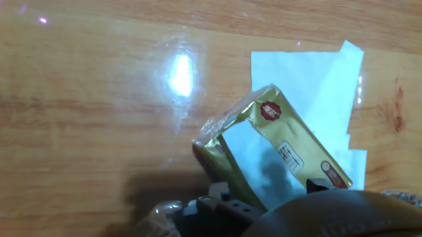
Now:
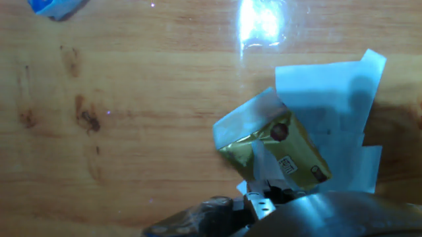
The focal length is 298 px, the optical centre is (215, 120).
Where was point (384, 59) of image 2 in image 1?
[362, 52]
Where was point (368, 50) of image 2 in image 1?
[345, 41]
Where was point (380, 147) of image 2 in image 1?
[365, 151]
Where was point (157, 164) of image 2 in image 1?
[75, 186]
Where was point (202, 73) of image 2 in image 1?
[157, 51]
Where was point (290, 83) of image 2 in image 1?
[268, 72]
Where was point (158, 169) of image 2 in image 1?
[77, 193]
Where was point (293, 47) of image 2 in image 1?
[271, 31]
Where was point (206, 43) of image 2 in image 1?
[166, 13]
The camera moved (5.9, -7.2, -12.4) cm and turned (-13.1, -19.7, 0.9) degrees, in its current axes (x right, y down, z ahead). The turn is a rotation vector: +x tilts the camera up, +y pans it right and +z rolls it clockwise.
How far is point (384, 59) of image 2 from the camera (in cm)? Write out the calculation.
Match in image 1: (362, 52)
Lens distortion: small
With the camera's turn undone = (362, 52) rotated by (13.1, 19.7, -0.9) degrees = (549, -65)
Disparity in x = 549 - 384 = 165 px
Pixels from centre = 549 - 215 = 334 px
Depth = (focal length * move right - pixels from centre * move ahead) / disparity = (298 * 5.9 - 334 * (-12.4)) / 165 = (1758.2 - (-4141.6)) / 165 = 5899.8 / 165 = 35.8 cm
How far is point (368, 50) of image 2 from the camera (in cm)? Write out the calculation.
Match in image 1: (345, 41)
Lens distortion: small
With the camera's turn undone = (345, 41) rotated by (13.1, 19.7, -0.9) degrees = (520, -78)
Disparity in x = 520 - 368 = 152 px
Pixels from centre = 520 - 215 = 305 px
Depth = (focal length * move right - pixels from centre * move ahead) / disparity = (298 * 5.9 - 305 * (-12.4)) / 152 = (1758.2 - (-3782)) / 152 = 5540.2 / 152 = 36.4 cm
